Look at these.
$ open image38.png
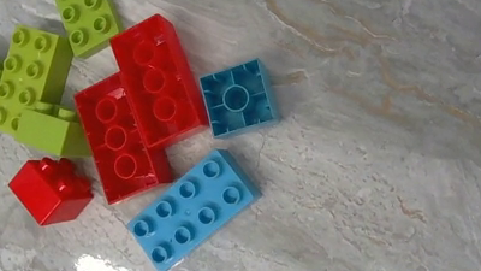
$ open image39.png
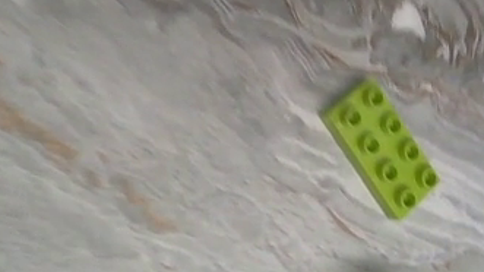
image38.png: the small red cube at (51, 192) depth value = 247 millimetres
